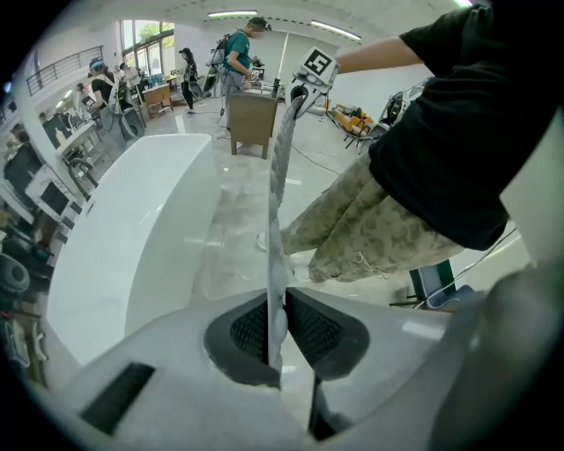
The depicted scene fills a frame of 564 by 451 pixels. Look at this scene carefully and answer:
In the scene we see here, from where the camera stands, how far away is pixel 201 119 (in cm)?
220.4

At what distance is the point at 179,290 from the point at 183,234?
0.324 metres

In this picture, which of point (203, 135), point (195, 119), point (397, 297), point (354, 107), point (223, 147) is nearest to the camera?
point (203, 135)

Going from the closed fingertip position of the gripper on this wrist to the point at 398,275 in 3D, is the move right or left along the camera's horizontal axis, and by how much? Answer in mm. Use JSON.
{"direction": "right", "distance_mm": 1271}

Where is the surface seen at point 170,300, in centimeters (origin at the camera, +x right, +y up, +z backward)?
(-57.3, -40.4, -50.3)

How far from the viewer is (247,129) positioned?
51.61 inches

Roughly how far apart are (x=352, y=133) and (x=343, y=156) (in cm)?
141.2

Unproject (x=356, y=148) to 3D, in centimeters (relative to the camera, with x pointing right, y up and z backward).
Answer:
(170.3, 170.4, -259.4)

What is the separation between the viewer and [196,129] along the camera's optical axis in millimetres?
1914

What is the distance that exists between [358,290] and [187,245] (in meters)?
1.330

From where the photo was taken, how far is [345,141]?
2.668m

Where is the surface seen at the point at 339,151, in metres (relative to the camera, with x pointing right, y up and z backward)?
(1.097, 1.350, -2.254)

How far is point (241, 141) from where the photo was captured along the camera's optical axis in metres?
1.435

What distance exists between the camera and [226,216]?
111.7cm

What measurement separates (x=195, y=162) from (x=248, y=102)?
0.985 metres

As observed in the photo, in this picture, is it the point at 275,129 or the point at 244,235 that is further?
the point at 275,129

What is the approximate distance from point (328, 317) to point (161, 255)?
688mm

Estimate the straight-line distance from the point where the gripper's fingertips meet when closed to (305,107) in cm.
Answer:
41.1

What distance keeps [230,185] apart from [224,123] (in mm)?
1858

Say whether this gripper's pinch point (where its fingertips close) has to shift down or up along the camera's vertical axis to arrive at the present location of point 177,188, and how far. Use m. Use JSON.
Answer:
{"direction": "up", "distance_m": 0.214}

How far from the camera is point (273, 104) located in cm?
107.0

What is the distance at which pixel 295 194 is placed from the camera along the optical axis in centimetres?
140.5

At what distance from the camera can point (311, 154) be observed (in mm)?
1954

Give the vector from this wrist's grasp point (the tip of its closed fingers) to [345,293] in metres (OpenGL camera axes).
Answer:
(0.509, -0.529, -0.836)

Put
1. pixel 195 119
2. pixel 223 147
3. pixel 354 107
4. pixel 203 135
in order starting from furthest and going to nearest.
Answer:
pixel 354 107
pixel 195 119
pixel 223 147
pixel 203 135

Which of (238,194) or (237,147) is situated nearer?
(238,194)

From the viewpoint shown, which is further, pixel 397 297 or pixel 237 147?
pixel 237 147
